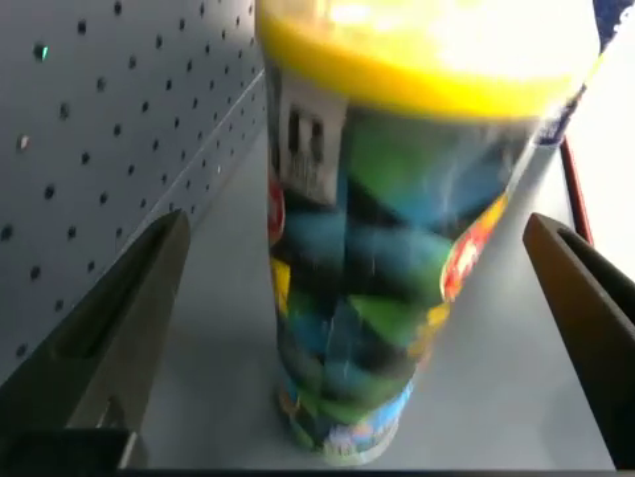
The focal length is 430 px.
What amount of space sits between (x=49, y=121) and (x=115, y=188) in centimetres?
5.4

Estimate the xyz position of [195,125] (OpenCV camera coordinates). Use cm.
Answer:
(-8.8, -8.1, 31.6)

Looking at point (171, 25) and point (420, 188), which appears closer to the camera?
point (420, 188)

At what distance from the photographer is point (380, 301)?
115 mm

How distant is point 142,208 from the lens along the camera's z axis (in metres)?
0.268

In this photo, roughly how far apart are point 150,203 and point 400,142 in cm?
22.9

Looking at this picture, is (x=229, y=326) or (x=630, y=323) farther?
(x=229, y=326)

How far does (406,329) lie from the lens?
0.409ft

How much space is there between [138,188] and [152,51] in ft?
0.265

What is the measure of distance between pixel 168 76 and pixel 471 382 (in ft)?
0.857

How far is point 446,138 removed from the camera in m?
0.079

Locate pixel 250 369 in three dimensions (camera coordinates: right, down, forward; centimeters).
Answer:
(-3.9, 7.6, 25.1)

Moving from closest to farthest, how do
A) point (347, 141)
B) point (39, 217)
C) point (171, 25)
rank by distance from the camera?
1. point (347, 141)
2. point (39, 217)
3. point (171, 25)

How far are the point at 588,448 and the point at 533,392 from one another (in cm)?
3.5

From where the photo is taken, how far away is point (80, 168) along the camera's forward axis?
0.705 ft

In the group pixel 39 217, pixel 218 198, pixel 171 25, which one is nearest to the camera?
pixel 39 217

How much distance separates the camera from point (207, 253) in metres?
0.316

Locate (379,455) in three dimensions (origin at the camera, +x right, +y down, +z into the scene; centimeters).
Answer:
(3.0, 10.7, 21.2)

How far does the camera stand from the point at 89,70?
21.1 centimetres

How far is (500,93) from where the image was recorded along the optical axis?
0.074m

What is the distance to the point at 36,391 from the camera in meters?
0.069

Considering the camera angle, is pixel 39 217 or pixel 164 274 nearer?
pixel 164 274

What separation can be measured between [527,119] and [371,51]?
34 millimetres
